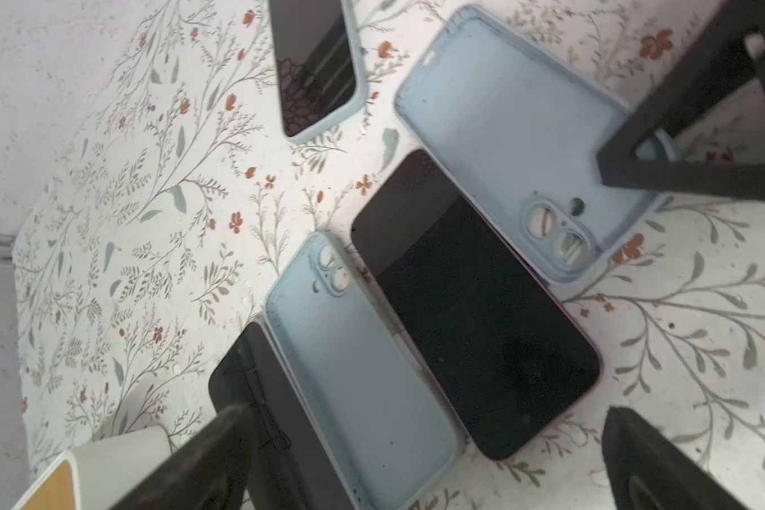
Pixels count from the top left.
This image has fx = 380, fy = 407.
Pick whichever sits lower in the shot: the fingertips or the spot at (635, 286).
The fingertips.
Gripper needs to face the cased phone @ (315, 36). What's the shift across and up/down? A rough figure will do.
86mm left, then 71mm up.
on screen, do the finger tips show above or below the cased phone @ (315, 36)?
Below.
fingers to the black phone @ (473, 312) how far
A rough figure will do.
98mm.
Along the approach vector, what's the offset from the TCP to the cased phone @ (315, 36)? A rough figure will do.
237mm.
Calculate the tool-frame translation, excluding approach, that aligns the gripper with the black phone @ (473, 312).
20mm right, then 40mm down.
